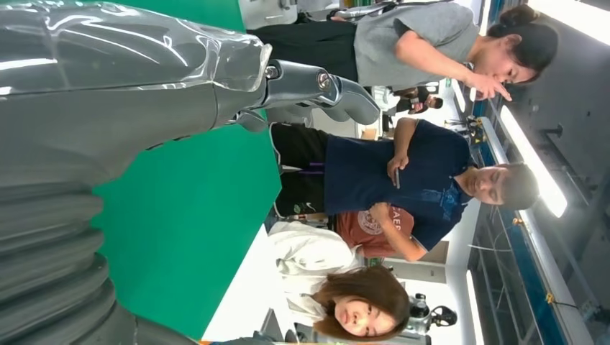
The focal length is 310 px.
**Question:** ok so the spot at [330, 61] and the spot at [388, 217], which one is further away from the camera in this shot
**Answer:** The spot at [388, 217]

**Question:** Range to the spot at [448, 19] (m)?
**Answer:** 0.989 meters

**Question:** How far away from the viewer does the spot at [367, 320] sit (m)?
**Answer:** 0.958 meters

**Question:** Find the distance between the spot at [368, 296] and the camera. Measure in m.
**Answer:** 0.978 meters

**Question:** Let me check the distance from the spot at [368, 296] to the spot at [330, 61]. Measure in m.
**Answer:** 0.805 meters

